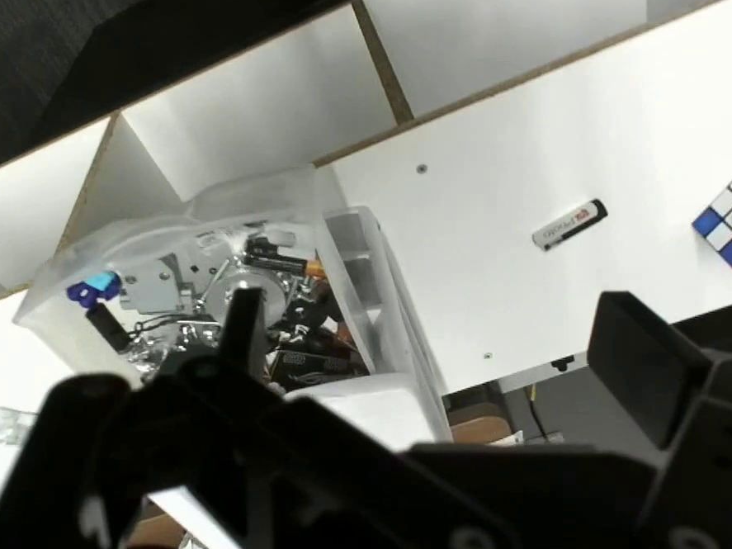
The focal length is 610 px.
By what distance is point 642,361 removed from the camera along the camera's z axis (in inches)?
5.59

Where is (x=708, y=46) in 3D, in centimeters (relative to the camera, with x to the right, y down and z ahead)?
(22.1, -14.8, 41.6)

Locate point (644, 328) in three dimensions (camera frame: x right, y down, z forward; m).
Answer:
(0.062, 0.012, 0.141)

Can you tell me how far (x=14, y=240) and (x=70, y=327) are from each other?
0.558 m

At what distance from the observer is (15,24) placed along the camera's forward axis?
3.485ft

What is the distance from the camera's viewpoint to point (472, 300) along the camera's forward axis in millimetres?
534

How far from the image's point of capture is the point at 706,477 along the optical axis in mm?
82

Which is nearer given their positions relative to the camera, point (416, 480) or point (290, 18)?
point (416, 480)

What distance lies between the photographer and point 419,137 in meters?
0.428

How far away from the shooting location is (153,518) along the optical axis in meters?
0.842

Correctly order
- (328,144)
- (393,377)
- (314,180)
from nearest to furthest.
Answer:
1. (314,180)
2. (393,377)
3. (328,144)

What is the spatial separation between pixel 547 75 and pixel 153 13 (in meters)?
0.779

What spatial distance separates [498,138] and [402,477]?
1.276 feet

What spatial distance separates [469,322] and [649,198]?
6.82 inches

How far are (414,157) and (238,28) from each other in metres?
0.411

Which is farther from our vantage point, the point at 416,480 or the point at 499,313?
the point at 499,313

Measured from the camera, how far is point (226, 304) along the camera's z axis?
330 mm

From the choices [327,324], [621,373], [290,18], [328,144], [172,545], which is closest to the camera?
[621,373]

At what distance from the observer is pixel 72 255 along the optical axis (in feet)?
0.993

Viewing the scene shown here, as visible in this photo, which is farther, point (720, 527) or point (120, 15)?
point (120, 15)

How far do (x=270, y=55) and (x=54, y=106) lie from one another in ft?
1.191

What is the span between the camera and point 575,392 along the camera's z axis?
4.492 ft

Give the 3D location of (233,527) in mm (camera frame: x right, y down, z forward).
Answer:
(-23, 44, 103)
